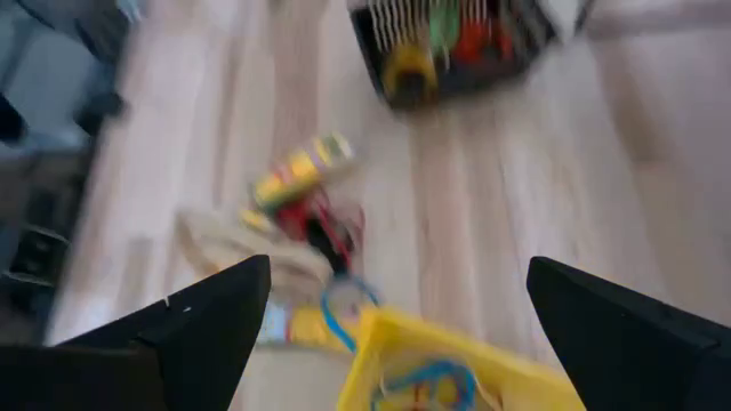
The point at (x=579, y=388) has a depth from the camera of 0.085 m.
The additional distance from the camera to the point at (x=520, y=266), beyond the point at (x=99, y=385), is 0.237 m.
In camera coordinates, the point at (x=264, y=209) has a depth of 0.313 m.
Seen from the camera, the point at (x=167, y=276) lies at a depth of 0.323 m.
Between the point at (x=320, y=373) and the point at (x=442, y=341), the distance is 0.105 m.
